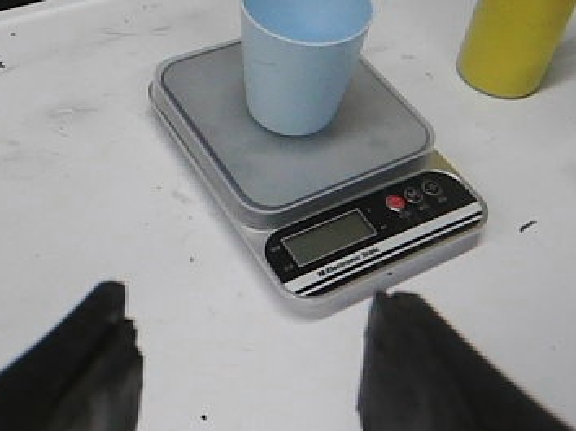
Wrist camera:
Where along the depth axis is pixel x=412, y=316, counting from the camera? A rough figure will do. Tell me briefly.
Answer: The range from the camera to pixel x=412, y=316 is 11 cm.
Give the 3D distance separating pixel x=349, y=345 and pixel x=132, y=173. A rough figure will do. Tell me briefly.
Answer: A string stretched from pixel x=349, y=345 to pixel x=132, y=173 would measure 18 cm.
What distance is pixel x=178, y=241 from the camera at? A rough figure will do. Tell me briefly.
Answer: The range from the camera to pixel x=178, y=241 is 47 cm.
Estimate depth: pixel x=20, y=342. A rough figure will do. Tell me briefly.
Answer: The estimated depth of pixel x=20, y=342 from the camera is 42 cm.
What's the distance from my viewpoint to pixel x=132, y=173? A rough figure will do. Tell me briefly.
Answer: Pixel x=132, y=173 has a depth from the camera of 50 cm.
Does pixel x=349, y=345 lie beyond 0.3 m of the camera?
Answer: Yes.
